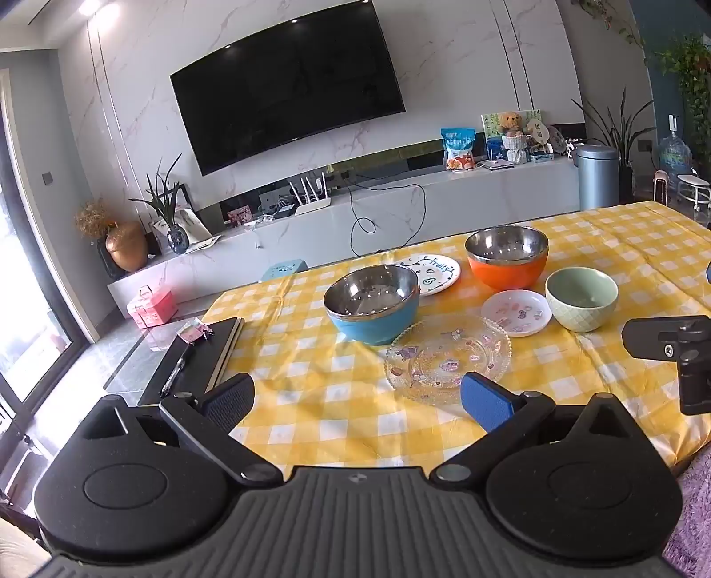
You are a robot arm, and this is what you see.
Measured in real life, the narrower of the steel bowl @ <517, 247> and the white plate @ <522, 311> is the white plate.
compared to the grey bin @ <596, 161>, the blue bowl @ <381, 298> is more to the left in this shot.
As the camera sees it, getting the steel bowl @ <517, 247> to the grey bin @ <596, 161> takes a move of 907 mm right, 573 mm up and 732 mm forward.
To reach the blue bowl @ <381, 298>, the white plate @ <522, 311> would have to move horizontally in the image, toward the left.
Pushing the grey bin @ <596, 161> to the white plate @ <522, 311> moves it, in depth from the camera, closer
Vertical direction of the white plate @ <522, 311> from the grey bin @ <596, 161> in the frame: down
